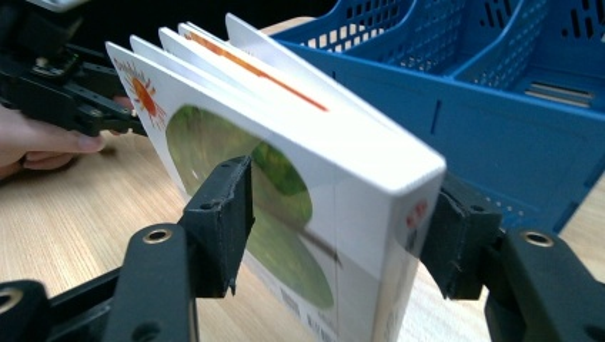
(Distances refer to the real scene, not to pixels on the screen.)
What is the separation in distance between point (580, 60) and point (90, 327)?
45.3 centimetres

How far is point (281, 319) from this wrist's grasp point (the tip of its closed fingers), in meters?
0.097

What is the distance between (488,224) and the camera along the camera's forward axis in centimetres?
7.2

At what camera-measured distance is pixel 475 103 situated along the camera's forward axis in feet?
0.572

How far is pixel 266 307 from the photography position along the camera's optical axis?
0.177 meters

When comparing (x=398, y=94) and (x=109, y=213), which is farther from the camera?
(x=109, y=213)

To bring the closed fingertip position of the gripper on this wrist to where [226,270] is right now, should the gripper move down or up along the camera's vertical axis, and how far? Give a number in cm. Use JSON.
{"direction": "down", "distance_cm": 1.8}

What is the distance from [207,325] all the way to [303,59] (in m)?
0.199

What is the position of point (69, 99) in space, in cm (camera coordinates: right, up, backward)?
(-16.7, 5.1, -22.0)

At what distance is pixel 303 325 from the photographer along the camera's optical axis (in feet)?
0.547

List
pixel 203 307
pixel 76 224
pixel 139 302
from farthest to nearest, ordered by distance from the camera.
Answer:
1. pixel 76 224
2. pixel 203 307
3. pixel 139 302

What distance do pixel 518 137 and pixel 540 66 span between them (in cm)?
25.7

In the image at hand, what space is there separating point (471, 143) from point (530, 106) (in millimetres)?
38

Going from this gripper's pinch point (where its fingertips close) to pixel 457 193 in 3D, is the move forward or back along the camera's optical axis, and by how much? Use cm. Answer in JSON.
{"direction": "back", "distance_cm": 3.3}

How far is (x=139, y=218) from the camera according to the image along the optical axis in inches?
9.40

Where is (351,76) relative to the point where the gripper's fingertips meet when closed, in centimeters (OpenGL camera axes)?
(2.7, 7.5, -11.3)

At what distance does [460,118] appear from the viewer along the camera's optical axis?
0.186 metres

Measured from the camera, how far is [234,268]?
0.267ft

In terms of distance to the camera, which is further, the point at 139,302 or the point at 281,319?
the point at 281,319

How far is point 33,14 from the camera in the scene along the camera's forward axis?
20.8 centimetres

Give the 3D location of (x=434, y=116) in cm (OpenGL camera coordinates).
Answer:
(8.4, 3.5, -19.7)

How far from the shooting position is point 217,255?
0.072 m

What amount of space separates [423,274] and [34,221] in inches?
11.52

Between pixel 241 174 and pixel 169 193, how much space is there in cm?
19.5

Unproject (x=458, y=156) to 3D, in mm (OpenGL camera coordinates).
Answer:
(101, 10, -200)

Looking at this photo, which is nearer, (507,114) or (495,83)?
(507,114)

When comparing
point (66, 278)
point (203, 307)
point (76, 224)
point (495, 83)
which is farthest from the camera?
point (495, 83)
